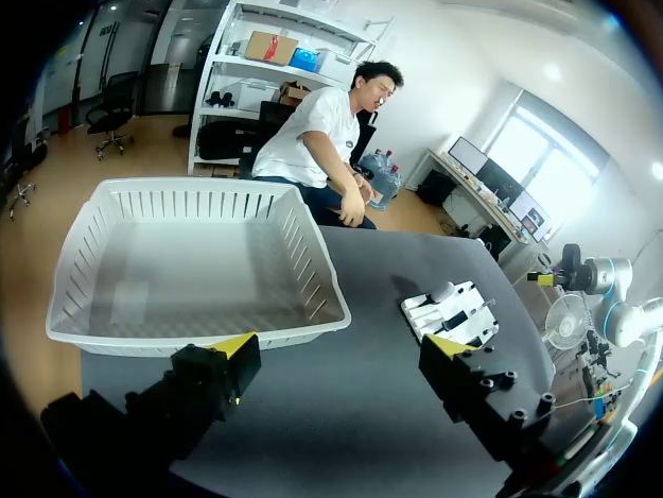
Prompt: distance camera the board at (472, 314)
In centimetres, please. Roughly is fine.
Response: Close to 42 cm.

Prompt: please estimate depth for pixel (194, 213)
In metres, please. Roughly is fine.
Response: 0.31 m from the camera.

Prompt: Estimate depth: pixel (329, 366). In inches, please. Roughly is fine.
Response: I'd say 10 in.

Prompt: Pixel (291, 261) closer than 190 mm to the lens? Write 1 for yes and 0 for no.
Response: 0

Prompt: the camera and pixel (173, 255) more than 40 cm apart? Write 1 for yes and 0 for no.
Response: 0

